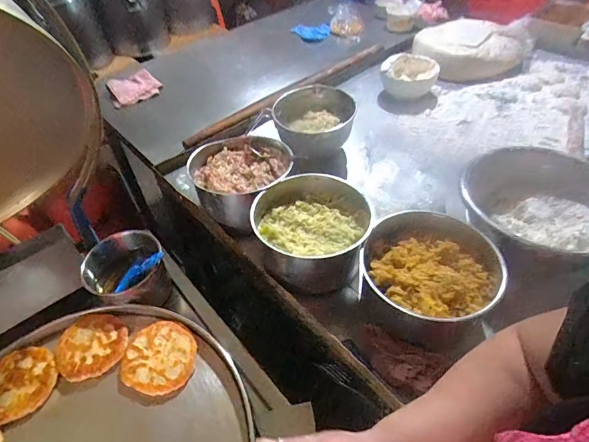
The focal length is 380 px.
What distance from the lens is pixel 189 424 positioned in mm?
592

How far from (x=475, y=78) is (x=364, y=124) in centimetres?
46.7

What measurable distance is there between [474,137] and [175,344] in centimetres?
87.9

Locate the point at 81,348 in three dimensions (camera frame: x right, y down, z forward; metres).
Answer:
(-0.378, 0.225, 0.662)

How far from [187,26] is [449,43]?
1.95 metres

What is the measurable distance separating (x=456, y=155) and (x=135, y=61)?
2083 millimetres

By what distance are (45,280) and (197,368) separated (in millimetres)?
1477

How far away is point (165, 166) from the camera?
0.97 metres

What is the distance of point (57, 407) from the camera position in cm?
60.9

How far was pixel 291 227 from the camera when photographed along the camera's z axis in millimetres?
724

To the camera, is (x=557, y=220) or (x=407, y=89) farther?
(x=407, y=89)

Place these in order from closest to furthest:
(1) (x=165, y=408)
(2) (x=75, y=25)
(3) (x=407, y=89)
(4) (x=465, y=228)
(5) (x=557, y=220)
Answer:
(1) (x=165, y=408) → (4) (x=465, y=228) → (5) (x=557, y=220) → (3) (x=407, y=89) → (2) (x=75, y=25)

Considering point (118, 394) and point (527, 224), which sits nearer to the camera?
point (118, 394)

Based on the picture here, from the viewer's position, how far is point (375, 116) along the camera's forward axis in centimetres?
113.5

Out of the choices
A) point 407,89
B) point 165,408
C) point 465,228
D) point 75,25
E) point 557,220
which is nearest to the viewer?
point 165,408

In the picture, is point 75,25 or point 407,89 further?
point 75,25

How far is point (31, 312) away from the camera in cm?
172.4

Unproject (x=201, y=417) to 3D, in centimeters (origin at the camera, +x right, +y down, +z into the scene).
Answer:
(-14.7, 30.9, 59.9)

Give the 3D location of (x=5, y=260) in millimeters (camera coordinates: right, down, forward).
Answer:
(-695, 94, 886)

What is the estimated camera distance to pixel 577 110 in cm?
106.3

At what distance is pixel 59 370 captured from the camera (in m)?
0.64

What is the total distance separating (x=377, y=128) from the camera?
1.11 meters

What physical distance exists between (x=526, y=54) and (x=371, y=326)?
1239 millimetres
